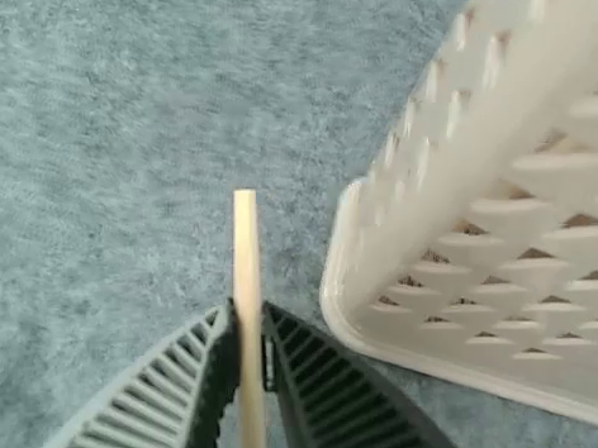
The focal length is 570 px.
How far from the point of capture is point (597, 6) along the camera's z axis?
3.09 inches

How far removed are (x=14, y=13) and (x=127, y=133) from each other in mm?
76

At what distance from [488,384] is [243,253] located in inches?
3.77

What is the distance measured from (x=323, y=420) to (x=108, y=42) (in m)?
0.203

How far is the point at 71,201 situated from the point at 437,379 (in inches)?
5.47

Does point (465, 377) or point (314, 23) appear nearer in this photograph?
point (465, 377)

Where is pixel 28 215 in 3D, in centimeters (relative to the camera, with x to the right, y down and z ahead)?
(-9.0, -0.3, 19.3)

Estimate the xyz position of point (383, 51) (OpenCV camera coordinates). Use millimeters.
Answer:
(40, -83, 278)

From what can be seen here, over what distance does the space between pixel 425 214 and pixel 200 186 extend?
113 millimetres

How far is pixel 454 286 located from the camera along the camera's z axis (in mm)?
137

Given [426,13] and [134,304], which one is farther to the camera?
[426,13]

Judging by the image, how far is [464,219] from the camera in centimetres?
11.6

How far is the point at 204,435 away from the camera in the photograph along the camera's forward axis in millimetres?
97

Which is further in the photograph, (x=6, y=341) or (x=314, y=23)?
(x=314, y=23)

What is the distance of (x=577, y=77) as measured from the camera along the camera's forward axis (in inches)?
3.33

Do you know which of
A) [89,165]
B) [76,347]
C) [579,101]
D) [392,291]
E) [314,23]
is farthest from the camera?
[314,23]

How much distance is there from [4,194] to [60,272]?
1.41 inches

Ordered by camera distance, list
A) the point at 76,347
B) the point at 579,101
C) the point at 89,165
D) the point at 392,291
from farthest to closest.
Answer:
the point at 89,165 > the point at 76,347 > the point at 392,291 > the point at 579,101

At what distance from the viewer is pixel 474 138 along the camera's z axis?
0.339ft

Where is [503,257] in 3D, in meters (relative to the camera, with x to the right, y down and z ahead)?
(0.044, 0.007, 0.122)

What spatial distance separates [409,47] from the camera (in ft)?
0.929

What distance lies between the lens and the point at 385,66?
272 mm

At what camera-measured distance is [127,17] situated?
253mm
